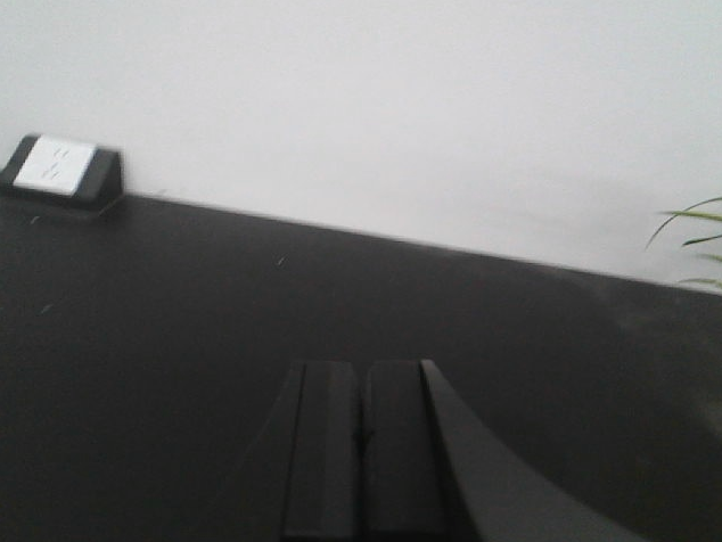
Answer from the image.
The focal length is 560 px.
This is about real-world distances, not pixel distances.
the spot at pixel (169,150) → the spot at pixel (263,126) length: 15.5 centimetres
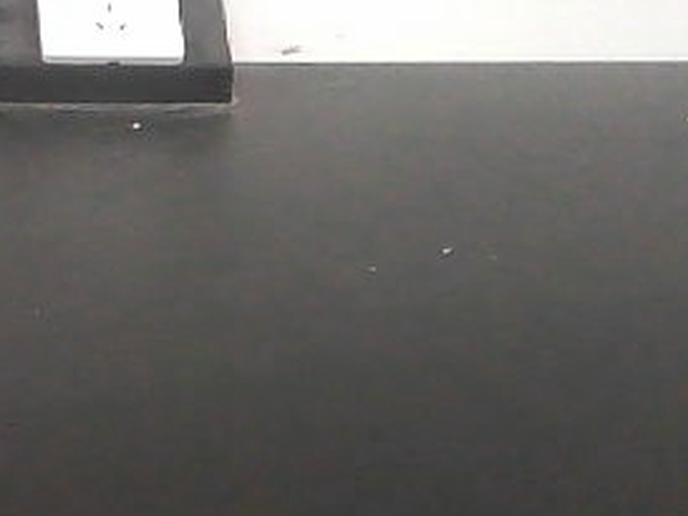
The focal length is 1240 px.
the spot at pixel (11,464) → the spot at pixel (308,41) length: 50.7 centimetres
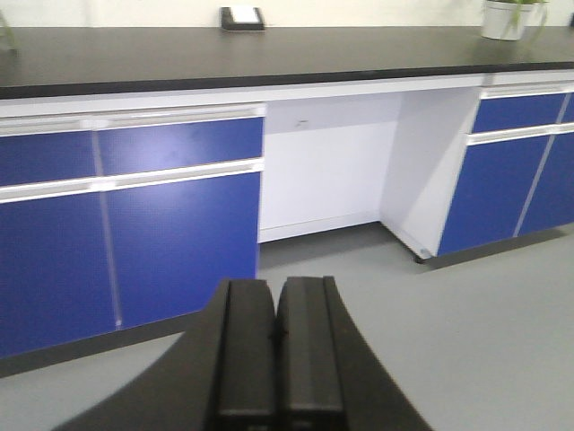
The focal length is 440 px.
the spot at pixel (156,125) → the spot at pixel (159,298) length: 48.3 centimetres
